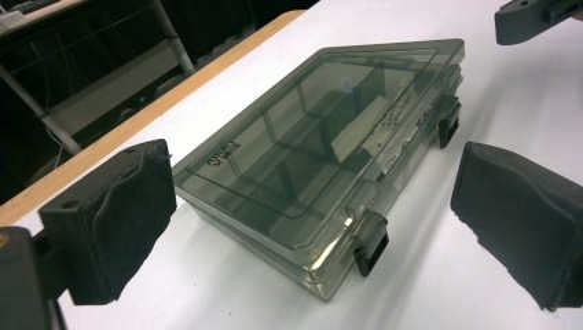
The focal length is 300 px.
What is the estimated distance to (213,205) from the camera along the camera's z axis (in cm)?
17.6

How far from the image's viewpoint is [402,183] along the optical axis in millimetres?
197

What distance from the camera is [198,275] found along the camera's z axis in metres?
0.20

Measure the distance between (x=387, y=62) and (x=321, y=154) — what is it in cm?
10.3

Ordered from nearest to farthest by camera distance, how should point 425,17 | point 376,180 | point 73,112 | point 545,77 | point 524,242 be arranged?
point 524,242, point 376,180, point 545,77, point 425,17, point 73,112

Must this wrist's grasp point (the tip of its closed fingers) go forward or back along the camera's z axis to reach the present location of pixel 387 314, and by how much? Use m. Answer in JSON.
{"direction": "forward", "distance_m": 0.046}

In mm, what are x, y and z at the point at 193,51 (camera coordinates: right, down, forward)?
(-634, -732, 1915)

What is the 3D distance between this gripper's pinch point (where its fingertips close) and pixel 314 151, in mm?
118

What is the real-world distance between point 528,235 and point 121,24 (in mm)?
1948

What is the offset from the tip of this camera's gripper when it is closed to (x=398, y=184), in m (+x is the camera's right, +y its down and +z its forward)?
(0.063, 0.017, 0.083)

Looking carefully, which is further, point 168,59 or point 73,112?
point 168,59

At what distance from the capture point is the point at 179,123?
1.169 ft

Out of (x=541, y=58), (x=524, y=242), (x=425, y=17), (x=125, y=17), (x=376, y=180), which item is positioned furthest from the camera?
(x=125, y=17)

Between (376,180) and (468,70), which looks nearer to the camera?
(376,180)

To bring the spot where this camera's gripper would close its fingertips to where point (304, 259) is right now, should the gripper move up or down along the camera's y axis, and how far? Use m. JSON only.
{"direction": "down", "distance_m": 0.047}

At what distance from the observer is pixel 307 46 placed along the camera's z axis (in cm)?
43.7

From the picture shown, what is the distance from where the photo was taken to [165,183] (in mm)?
89

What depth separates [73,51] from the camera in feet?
4.82

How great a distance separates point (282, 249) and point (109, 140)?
37.8 cm

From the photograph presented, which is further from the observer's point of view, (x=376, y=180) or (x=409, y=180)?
(x=409, y=180)

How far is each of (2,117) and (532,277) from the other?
2.08 meters

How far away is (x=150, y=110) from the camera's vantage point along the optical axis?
449 millimetres

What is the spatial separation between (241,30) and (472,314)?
230.8 centimetres

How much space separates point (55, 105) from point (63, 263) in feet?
5.46

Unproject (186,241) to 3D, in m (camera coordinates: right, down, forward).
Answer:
(-0.079, 0.057, 0.222)

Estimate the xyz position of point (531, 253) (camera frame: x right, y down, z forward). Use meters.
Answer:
(0.053, 0.019, 0.065)

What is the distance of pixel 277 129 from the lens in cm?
27.9
